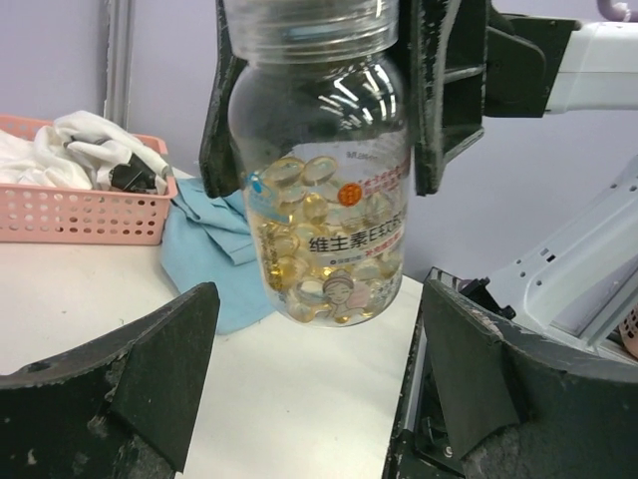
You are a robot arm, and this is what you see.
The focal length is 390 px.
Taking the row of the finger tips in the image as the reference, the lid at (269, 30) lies above it.
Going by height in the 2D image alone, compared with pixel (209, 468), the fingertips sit higher.
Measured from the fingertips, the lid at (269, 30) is 9 cm away.
